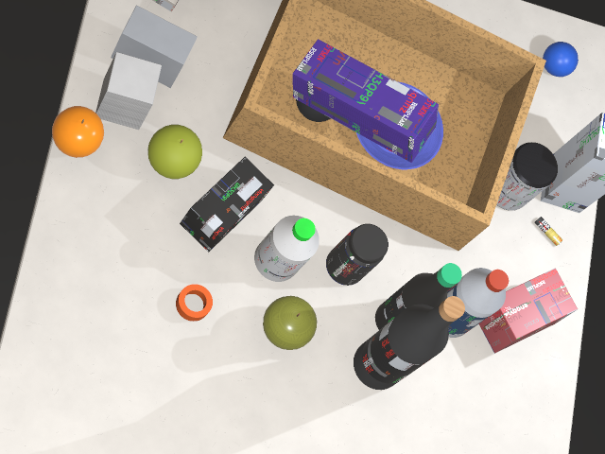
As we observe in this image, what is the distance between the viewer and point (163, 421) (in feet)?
7.72

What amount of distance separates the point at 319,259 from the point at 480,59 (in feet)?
1.37

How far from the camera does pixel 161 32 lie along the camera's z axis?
96.51 inches

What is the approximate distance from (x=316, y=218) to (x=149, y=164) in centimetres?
26.2

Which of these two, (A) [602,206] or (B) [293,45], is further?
(A) [602,206]

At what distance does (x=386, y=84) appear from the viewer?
7.991 feet

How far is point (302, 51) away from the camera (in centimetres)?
260.8

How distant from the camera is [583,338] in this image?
3521 millimetres

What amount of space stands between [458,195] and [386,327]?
0.34 meters

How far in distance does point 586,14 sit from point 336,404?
1.65m

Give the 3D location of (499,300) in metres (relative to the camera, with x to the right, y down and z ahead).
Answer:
(0.281, 0.104, 2.406)

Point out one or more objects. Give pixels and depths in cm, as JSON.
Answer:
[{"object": "bottle", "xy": [477, 298], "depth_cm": 239.8}]

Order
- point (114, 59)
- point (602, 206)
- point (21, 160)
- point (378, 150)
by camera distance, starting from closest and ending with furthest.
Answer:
1. point (114, 59)
2. point (378, 150)
3. point (21, 160)
4. point (602, 206)

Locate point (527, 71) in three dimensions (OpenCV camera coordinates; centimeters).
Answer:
(34.8, -24.1, 261.3)

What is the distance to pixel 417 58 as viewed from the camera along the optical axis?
266.5cm

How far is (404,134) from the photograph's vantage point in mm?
2402

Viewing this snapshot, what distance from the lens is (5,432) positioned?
228.3cm
